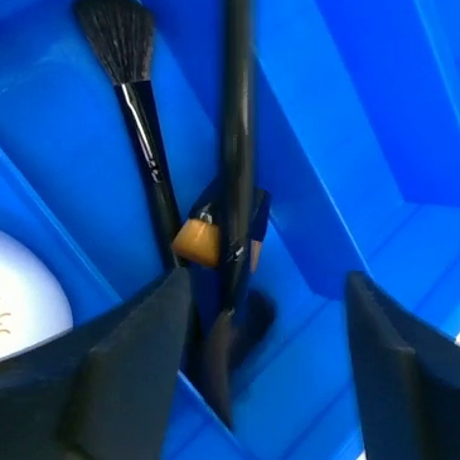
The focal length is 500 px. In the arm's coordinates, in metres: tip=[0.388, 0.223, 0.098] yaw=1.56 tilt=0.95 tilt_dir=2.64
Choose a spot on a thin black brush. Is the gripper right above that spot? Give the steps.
Thin black brush: at (117, 25)
Going straight down, the gripper lands at: (191, 255)
Error right in the image ~ -0.025 m
Error up in the image ~ 0.087 m
Image right, in the arm's axes = (cos(yaw), sin(yaw)) = (cos(1.56), sin(1.56)) = (0.011, 1.000)
Image up, in the arm's axes = (-sin(yaw), cos(yaw)) = (-1.000, 0.011)
Move = error right * image right + error up * image up = -0.025 * (0.011, 1.000) + 0.087 * (-1.000, 0.011) = (-0.087, -0.024) m
Target = tip + move = (0.388, 0.223) + (-0.087, -0.024) = (0.301, 0.199) m
Distance to move = sqrt((-0.087)**2 + (-0.024)**2) = 0.090 m
Lined up (within 0.02 m)? 0.090 >= 0.02, so no
